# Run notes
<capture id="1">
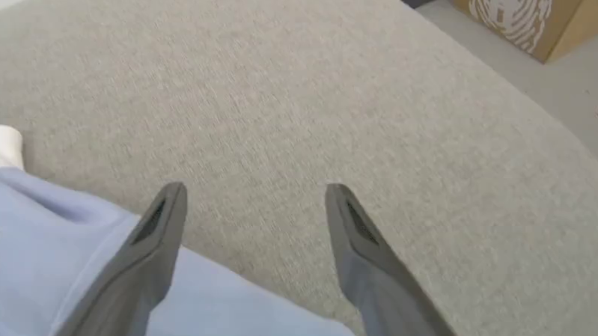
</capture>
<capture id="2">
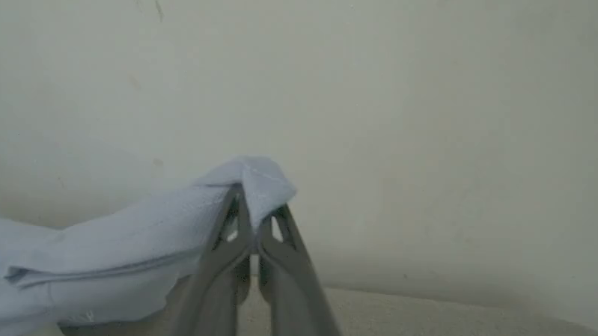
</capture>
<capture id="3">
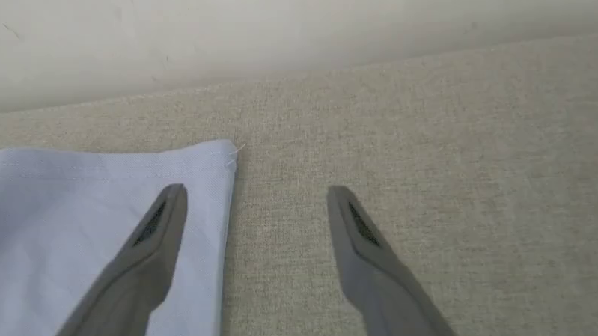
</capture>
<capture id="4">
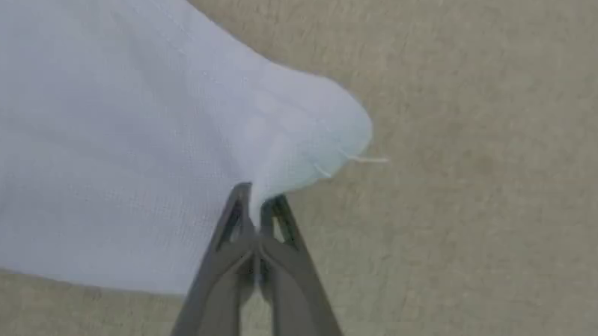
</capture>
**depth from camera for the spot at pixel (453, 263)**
I'd say 7.1 in.

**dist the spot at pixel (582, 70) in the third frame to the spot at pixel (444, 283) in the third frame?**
Roughly 6.3 in.

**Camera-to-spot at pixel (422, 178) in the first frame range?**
About 8.4 in.

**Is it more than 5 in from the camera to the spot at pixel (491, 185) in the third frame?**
Yes.

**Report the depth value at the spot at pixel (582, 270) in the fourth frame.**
Depth: 8.0 in.

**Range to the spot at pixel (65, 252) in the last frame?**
It's about 5.4 in away.

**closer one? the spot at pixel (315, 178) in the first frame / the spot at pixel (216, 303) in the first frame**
The spot at pixel (216, 303) in the first frame is closer to the camera.

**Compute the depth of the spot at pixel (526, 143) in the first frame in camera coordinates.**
9.0 in.

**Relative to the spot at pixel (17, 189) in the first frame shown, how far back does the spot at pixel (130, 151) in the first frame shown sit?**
The spot at pixel (130, 151) in the first frame shown is 1.8 in farther back.

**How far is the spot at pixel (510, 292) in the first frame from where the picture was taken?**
Roughly 7.2 in.

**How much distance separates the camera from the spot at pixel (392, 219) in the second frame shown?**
I'd say 15.6 in.

